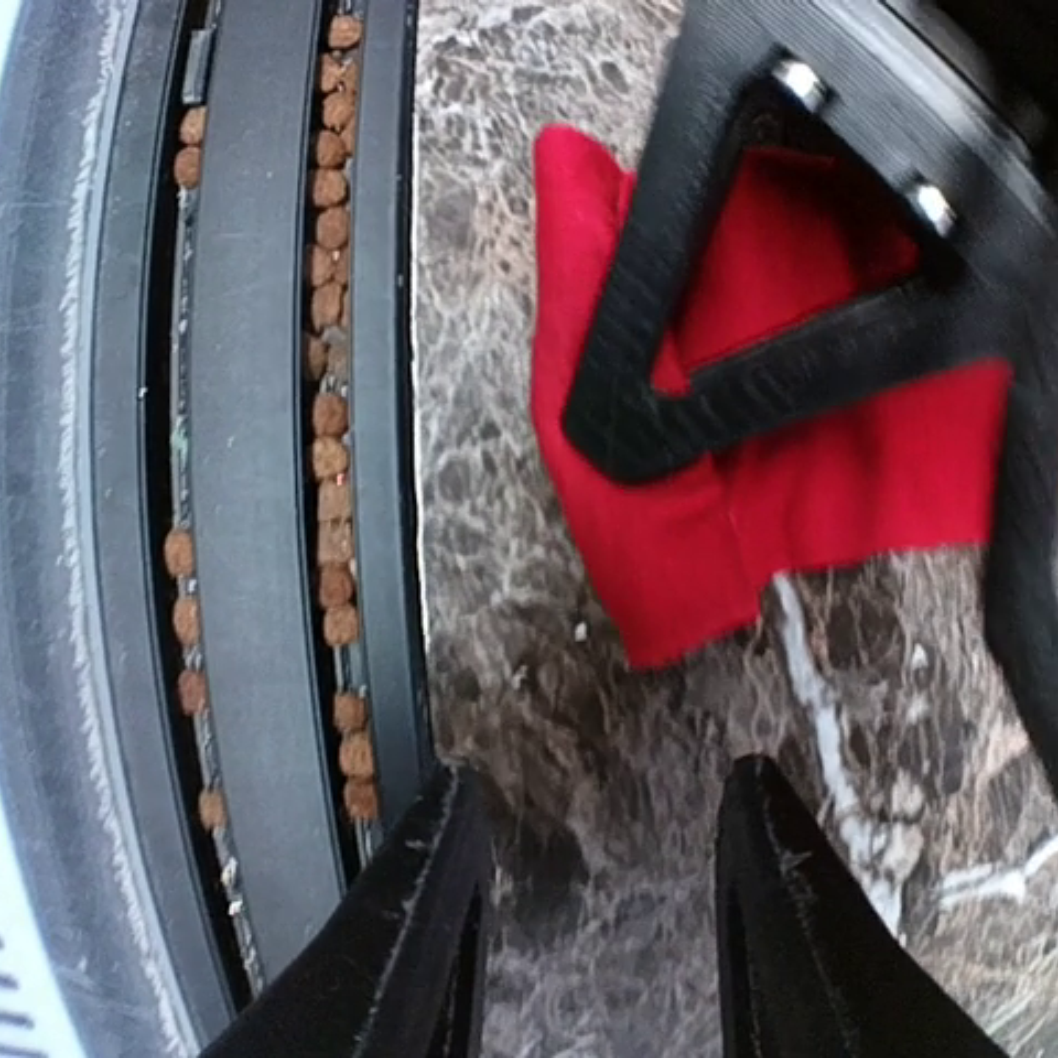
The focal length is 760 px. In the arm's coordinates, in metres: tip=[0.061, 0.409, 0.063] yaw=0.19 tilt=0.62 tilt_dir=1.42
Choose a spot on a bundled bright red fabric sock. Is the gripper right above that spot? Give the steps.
Bundled bright red fabric sock: at (887, 474)
Spot straight below the gripper: (539, 693)
Gap right in the image ≈ 0.063 m
Gap up in the image ≈ 0.040 m
Image right, in the arm's axes = (cos(yaw), sin(yaw)) = (cos(0.19), sin(0.19)) = (0.982, 0.189)
Image up, in the arm's axes = (-sin(yaw), cos(yaw)) = (-0.189, 0.982)
Move = gap right · image right + gap up · image up = 0.063 · (0.982, 0.189) + 0.040 · (-0.189, 0.982) = (0.054, 0.051) m
Target = tip + move = (0.061, 0.409) + (0.054, 0.051) = (0.115, 0.460) m
Length of the move = √(0.054² + 0.051²) = 0.074 m
Lined up (within 0.02 m)? 0.074 ≥ 0.02, so no
